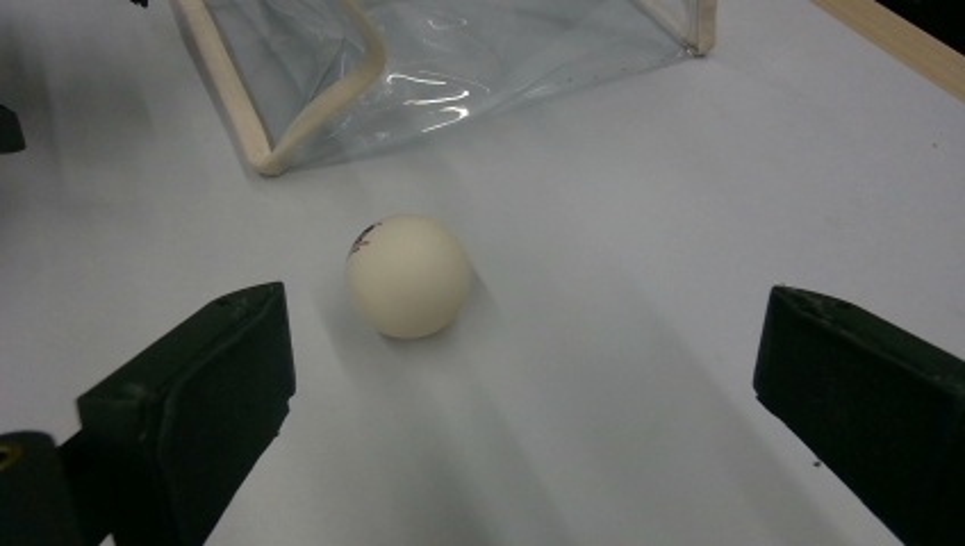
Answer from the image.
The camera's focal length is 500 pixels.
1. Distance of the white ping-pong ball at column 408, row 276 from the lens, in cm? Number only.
14.3
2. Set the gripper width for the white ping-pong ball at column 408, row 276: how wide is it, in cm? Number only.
3.8
